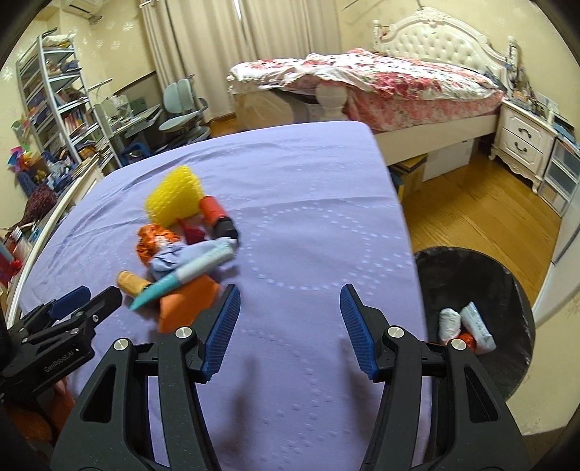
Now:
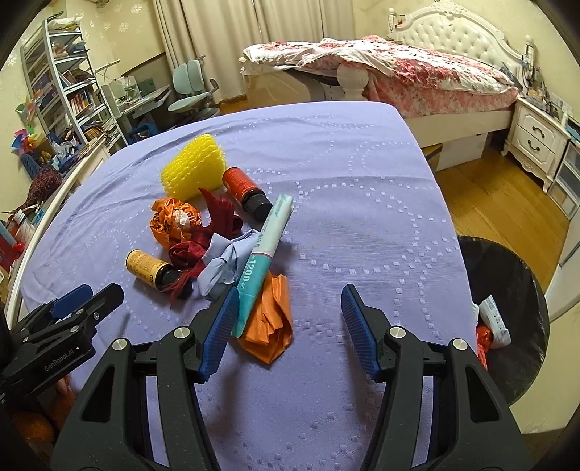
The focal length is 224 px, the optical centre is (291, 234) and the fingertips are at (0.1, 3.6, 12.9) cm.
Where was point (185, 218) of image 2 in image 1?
[164, 243]
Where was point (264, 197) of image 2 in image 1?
[230, 224]
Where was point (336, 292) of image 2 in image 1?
[290, 307]
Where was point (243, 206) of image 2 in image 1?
[215, 231]
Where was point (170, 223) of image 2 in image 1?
[152, 247]
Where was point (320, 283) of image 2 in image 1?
[274, 299]
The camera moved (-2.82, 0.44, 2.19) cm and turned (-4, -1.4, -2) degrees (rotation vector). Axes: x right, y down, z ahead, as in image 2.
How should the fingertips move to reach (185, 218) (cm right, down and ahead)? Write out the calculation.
Match in image 1: (164, 243)
Lens distortion: too large to triangulate
Estimated depth ≈ 16.5 cm
Right of the camera ≈ -8.5 cm
Down from the camera ≈ -1.3 cm
From the fingertips = (right, down, depth) − fingertips = (-8.5, -1.3, 16.5) − (0.1, 3.6, 12.9) = (-8.6, -4.9, 3.6) cm
Between the fingers? no
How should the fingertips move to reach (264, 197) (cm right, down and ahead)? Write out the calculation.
Match in image 1: (230, 224)
Lens distortion: small
Without the rotation = (230, 224) rotated by (4, 1.4, 2) degrees = (236, 206)
Shift in x = 236 − 264 = -28 px
Pixels from centre = 236 − 291 = -55 px
Depth = (focal length × move right − pixels from centre × move ahead) ÷ shift = (224 × (-2.82) − (-55) × 2.19) ÷ (-28) = (-631.68 − (-120.45)) ÷ (-28) = -511.23 ÷ (-28) = 18.3 cm
Right of the camera = (x − centre x) × depth ÷ focal length = (264 − 291) × 18.3 ÷ 224 = -2.2 cm
Down from the camera = (y − centre y) × depth ÷ focal length = (197 − 234) × 18.3 ÷ 224 = -3.0 cm
From the fingertips = (right, down, depth) − fingertips = (-2.2, -3.0, 18.3) − (0.1, 3.6, 12.9) = (-2.3, -6.6, 5.4) cm
Between the fingers? no
